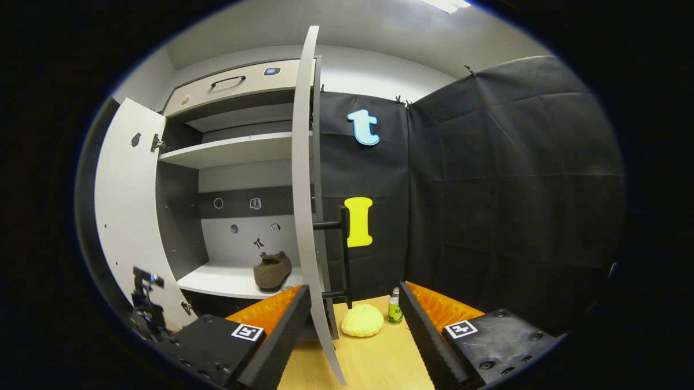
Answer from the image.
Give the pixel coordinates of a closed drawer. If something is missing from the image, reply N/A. (236, 87)
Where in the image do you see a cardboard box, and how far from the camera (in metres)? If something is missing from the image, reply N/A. N/A
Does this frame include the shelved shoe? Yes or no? Yes
